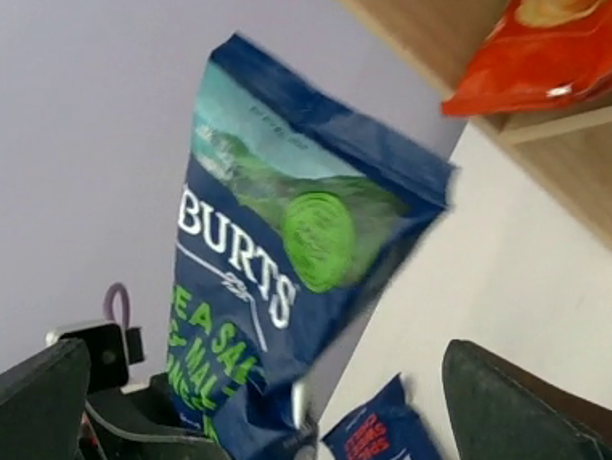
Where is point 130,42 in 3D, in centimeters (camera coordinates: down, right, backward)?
(-23.8, -22.5, -80.9)

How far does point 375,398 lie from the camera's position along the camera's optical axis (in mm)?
751

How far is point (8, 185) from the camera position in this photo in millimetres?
734

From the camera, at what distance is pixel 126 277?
79.4 cm

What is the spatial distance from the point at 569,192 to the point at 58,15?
2.015 feet

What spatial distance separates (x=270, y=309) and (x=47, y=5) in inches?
27.43

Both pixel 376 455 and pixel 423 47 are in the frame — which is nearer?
pixel 423 47

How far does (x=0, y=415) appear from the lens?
0.324 ft

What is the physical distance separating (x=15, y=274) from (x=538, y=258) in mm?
611

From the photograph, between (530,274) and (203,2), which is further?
(203,2)

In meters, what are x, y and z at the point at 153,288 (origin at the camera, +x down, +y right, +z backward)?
(0.077, -0.200, -0.810)

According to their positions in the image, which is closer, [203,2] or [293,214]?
[293,214]

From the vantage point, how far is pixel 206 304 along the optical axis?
245 millimetres

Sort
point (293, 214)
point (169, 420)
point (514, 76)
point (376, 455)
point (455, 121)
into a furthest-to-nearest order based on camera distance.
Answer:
point (455, 121) → point (376, 455) → point (514, 76) → point (169, 420) → point (293, 214)

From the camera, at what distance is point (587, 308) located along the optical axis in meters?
0.630

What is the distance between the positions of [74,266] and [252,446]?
0.615 metres

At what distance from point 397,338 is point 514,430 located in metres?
0.747

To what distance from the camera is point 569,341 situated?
621 millimetres

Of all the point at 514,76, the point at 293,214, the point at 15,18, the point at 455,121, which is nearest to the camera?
the point at 293,214

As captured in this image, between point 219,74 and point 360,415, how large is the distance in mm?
595

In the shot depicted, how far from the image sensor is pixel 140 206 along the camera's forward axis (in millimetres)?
807

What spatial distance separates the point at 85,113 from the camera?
2.556 ft

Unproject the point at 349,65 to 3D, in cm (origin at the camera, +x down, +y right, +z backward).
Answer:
(-24.5, 6.3, -96.5)
